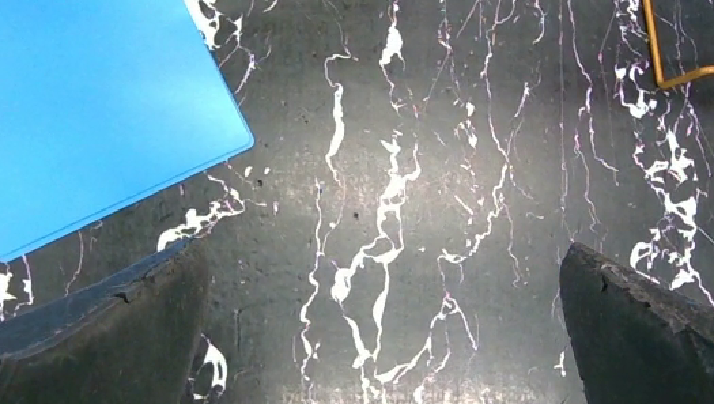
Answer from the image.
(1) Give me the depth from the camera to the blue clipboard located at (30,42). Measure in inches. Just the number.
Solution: 13.8
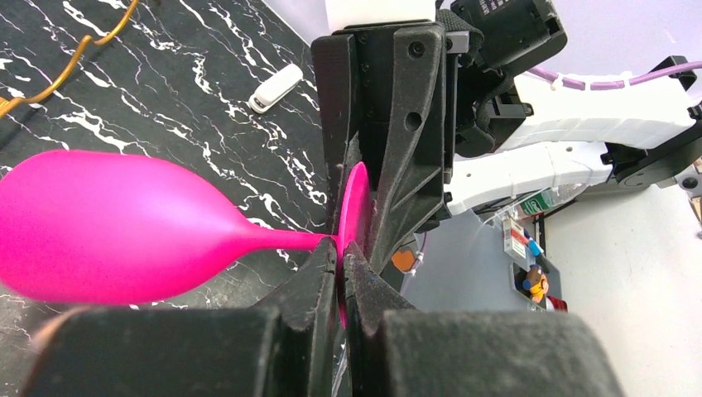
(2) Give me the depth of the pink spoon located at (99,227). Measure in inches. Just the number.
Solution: 5.8
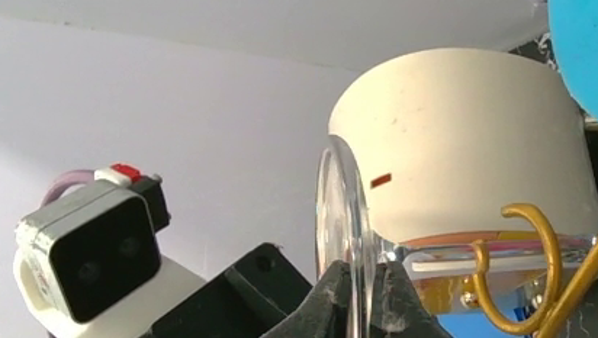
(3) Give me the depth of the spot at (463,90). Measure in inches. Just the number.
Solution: 19.4
